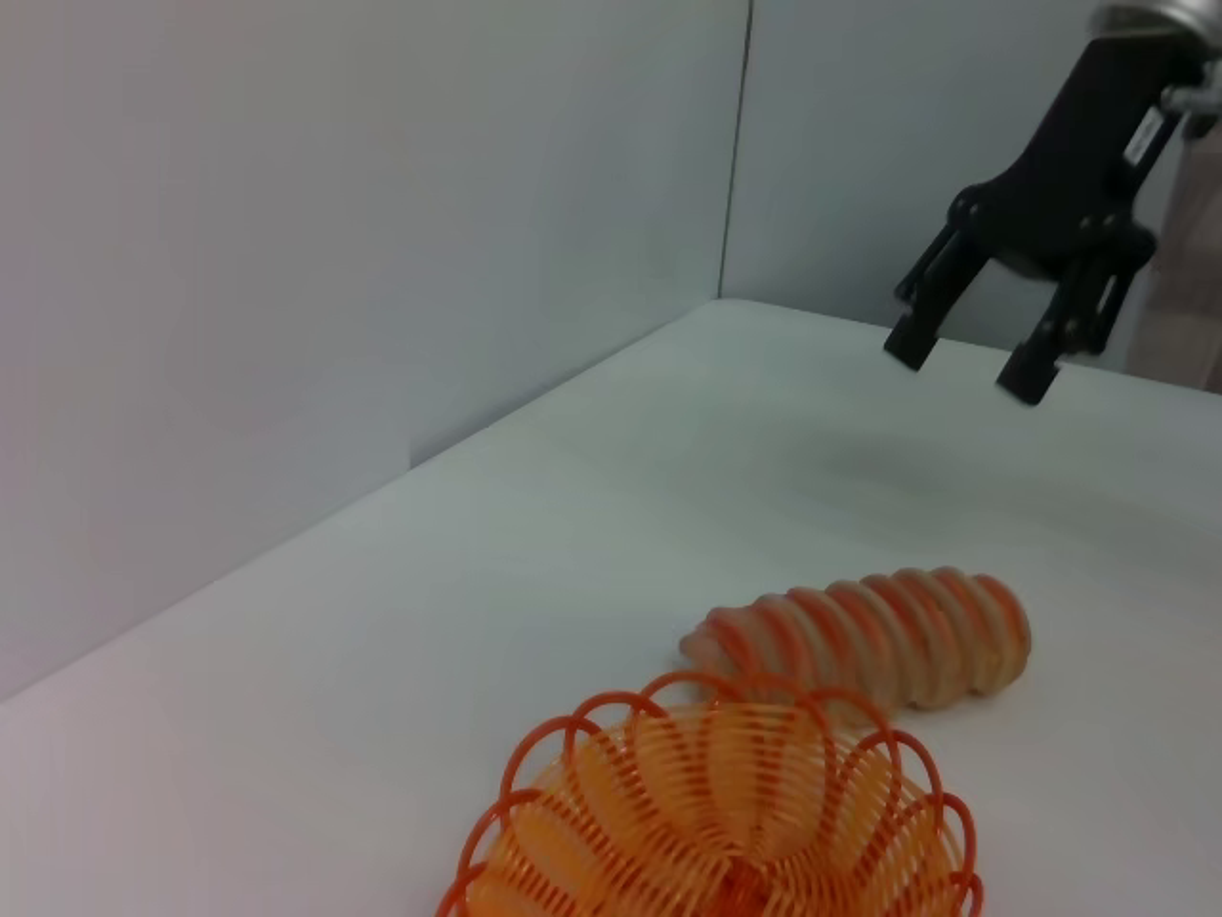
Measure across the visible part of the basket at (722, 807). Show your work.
Real span ~ 13.0 cm
Edge pixels: (501, 794), (949, 794)
Apparent span = 949 - 501 = 448 px
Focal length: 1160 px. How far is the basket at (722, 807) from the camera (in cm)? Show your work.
Distance = focal length * real span / apparent span = 1160 * 13.0 / 448 = 33.7 cm
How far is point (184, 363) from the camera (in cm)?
46.0
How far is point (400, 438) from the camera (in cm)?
59.8
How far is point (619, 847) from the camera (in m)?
0.346
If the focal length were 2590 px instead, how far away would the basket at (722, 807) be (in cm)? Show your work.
Distance = focal length * real span / apparent span = 2590 * 13.0 / 448 = 75.2 cm
